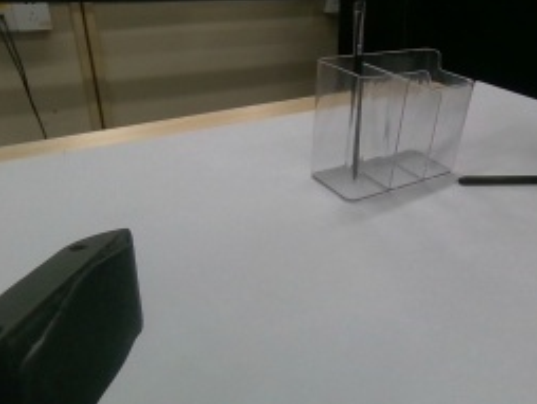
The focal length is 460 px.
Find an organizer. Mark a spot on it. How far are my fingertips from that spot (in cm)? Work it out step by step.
Where the fingertips would meet: pixel (346, 246), depth ≈ 11.4 cm
Organizer: pixel (392, 111), depth ≈ 34.3 cm
Forward = object depth − fingertip depth = 34.3 − 11.4 = 22.9 cm
Right of the fingertips ≈ 5.4 cm
Down from the fingertips ≈ -8.6 cm
Straight-line distance = √(forward² + right² + down²) = √(22.9² + 5.4² + (-8.6)²) = 25.1 cm
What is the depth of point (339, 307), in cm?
26.5
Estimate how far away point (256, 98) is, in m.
1.746
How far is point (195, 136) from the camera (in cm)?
46.4
